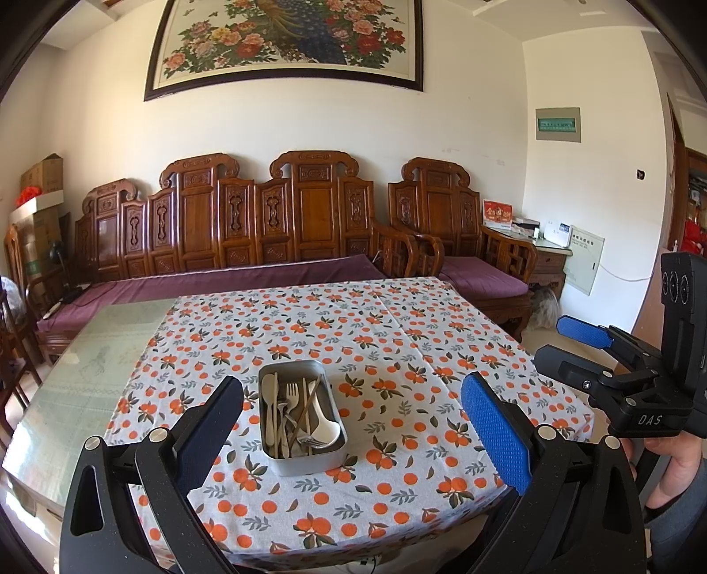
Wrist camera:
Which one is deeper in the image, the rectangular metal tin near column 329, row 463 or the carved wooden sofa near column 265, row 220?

carved wooden sofa

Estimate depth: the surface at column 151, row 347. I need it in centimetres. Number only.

57.1

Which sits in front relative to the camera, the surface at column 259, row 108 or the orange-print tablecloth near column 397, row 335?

orange-print tablecloth near column 397, row 335

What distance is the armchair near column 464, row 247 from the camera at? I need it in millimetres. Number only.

1765

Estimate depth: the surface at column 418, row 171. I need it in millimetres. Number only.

1593

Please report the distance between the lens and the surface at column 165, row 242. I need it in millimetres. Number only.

1326

